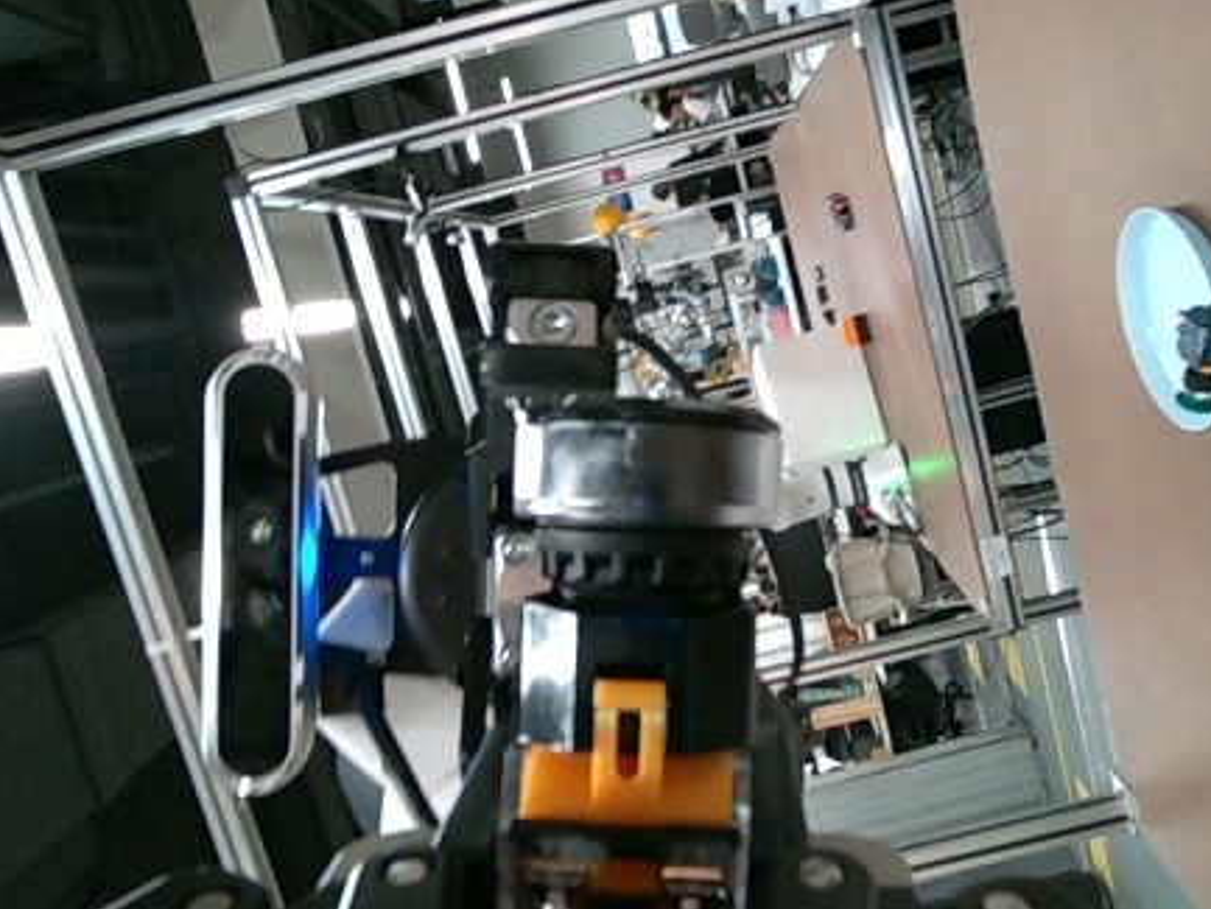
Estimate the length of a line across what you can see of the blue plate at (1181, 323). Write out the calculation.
Actual size ≈ 17.5 cm
Edges: (1163, 207), (1199, 428)
Size in the image = √((1199 − 1163)² + (428 − 207)²) = 224 px
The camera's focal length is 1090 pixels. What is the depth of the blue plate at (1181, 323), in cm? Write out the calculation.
Distance = focal length × actual size ÷ size in the image = 1090 × 17.5 ÷ 224 = 85.2 cm
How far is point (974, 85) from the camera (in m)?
1.334
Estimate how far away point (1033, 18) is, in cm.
107.5
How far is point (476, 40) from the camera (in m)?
1.303
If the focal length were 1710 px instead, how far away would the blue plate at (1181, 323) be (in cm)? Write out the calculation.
Distance = focal length × actual size ÷ size in the image = 1710 × 17.5 ÷ 224 = 133.6 cm
